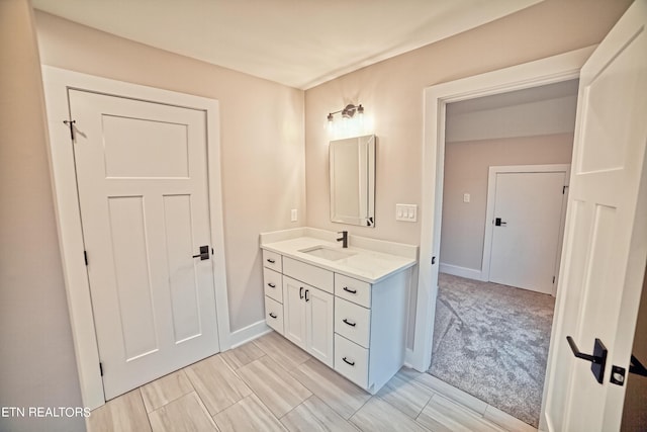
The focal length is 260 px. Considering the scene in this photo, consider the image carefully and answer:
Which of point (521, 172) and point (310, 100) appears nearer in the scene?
point (310, 100)

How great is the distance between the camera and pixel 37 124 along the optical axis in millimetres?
879

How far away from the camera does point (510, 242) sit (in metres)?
3.68

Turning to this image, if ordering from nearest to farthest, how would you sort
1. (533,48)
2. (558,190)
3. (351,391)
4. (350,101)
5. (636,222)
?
(636,222)
(533,48)
(351,391)
(350,101)
(558,190)

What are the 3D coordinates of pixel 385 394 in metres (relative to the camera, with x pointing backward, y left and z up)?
(-1.82, -0.44, -1.26)

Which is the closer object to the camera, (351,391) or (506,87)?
(506,87)

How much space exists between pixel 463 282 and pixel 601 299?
331 centimetres

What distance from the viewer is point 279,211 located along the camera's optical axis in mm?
2613

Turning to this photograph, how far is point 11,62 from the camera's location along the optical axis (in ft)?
2.70

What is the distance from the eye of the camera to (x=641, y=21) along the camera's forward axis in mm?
746

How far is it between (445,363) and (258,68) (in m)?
2.91

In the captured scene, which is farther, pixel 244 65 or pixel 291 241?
pixel 291 241

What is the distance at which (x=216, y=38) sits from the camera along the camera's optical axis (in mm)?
1721

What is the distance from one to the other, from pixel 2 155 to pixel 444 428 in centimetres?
241

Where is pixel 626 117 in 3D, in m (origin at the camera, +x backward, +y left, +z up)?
(-0.82, -0.96, 0.31)

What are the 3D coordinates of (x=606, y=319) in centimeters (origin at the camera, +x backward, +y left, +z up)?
(-84, -92, -34)

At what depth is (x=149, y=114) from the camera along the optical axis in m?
1.78

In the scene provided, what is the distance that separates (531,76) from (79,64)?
261 cm

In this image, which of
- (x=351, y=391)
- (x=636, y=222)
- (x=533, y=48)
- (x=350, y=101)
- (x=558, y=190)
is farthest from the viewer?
(x=558, y=190)

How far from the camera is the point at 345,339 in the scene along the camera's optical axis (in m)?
1.83

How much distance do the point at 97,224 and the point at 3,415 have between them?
3.63ft

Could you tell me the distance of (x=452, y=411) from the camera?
1684 millimetres

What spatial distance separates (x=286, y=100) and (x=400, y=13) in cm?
134
